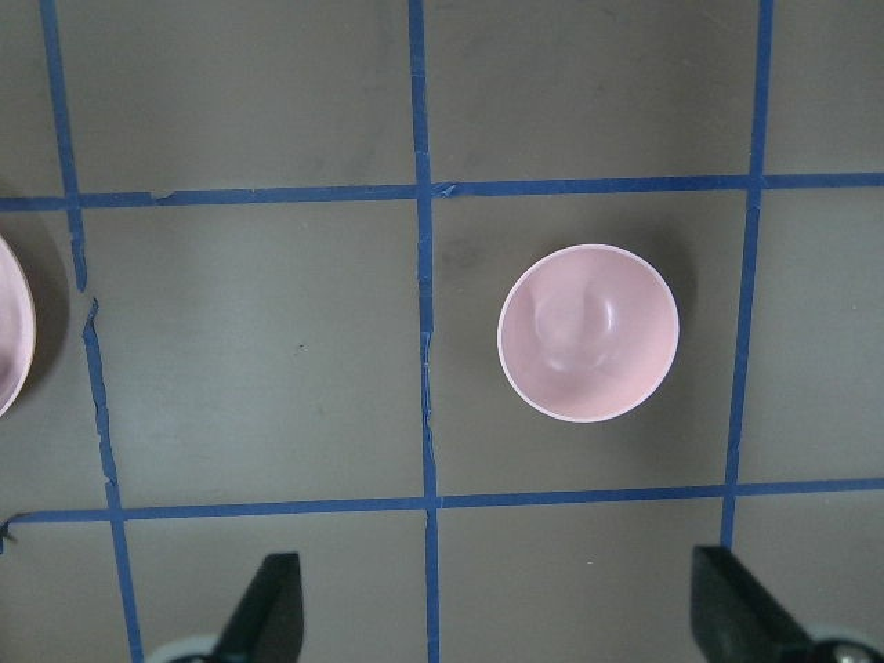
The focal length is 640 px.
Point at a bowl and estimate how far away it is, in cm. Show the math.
Location: (587, 328)
Opposite edges: (588, 245), (588, 421)
Size in the image = 421 - 245 = 176 px
True size ≈ 11.9 cm
Depth = focal length × true size / size in the image = 640 × 11.9 / 176 = 43.3 cm
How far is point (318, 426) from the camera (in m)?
0.480
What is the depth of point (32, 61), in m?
0.419
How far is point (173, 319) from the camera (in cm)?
45.9
